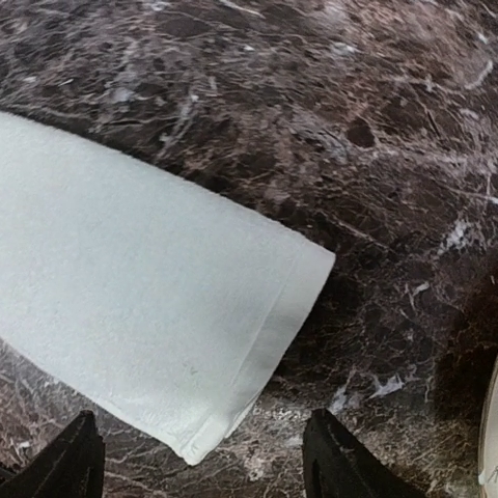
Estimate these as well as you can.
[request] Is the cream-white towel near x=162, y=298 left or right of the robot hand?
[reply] Left.
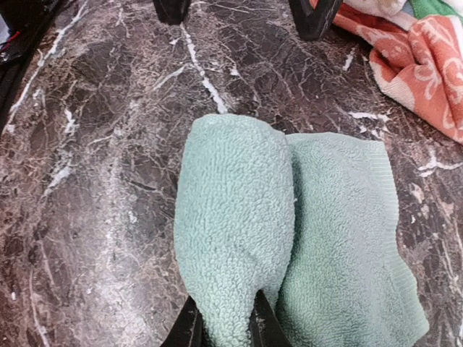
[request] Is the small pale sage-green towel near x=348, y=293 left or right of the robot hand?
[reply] Right.
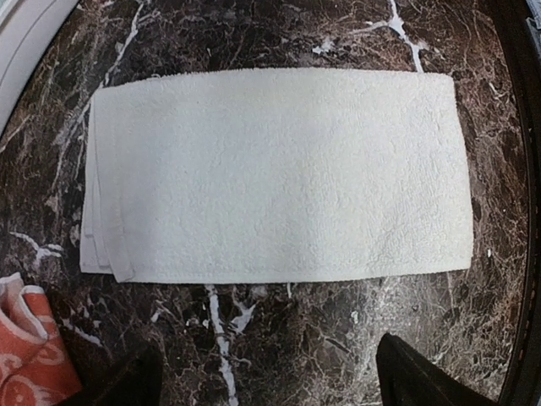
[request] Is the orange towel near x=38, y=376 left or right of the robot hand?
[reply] Left.
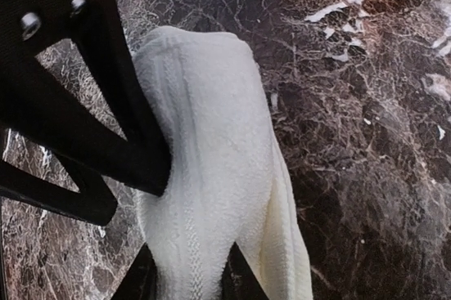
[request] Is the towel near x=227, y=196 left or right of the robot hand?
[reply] Right.
